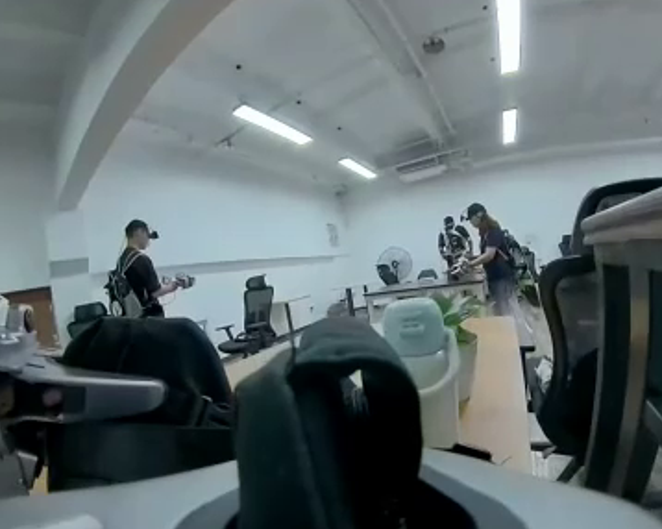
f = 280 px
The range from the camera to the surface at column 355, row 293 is 643 centimeters.
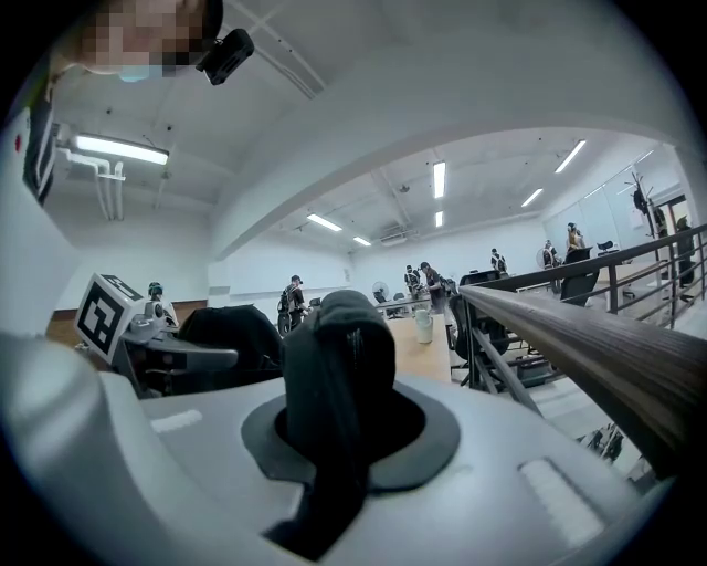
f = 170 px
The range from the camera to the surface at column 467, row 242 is 543 centimeters.
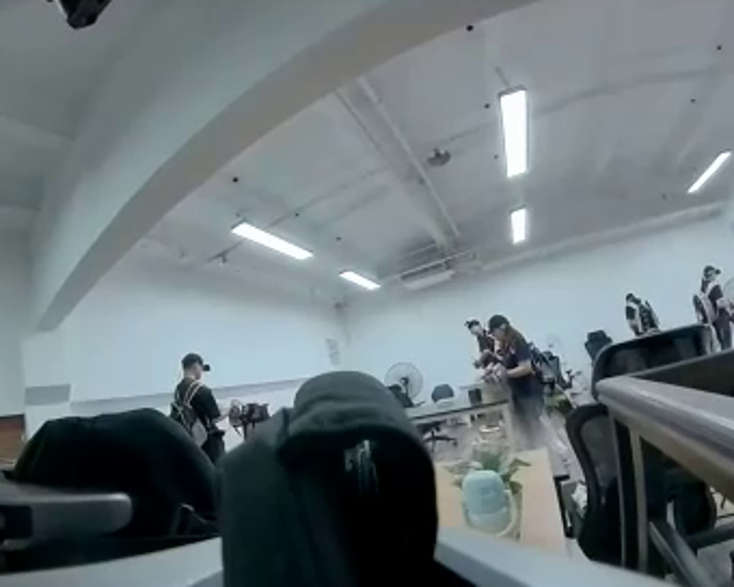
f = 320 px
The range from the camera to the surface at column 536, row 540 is 48 centimeters.
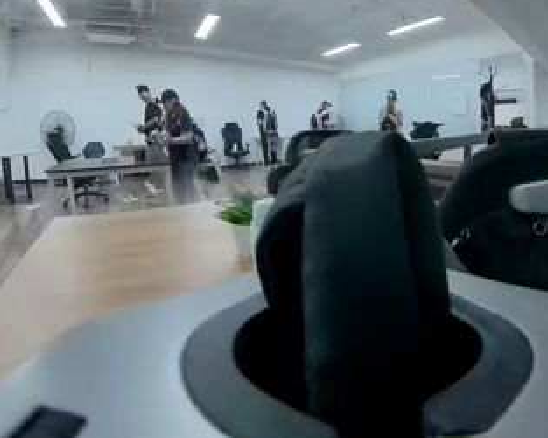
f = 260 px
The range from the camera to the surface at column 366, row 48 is 478 centimeters.
